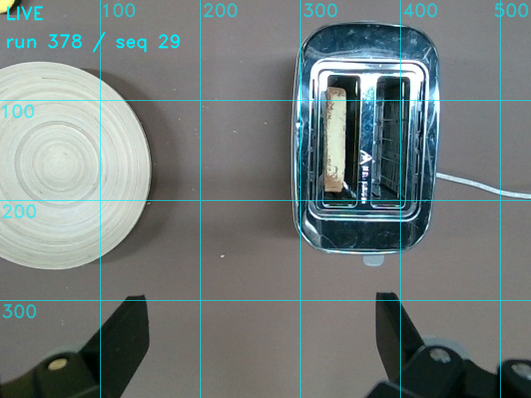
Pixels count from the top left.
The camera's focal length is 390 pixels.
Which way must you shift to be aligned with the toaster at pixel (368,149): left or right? right
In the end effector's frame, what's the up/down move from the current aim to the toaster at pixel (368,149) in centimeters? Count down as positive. -4.2
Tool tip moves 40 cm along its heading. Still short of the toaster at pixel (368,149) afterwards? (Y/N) N
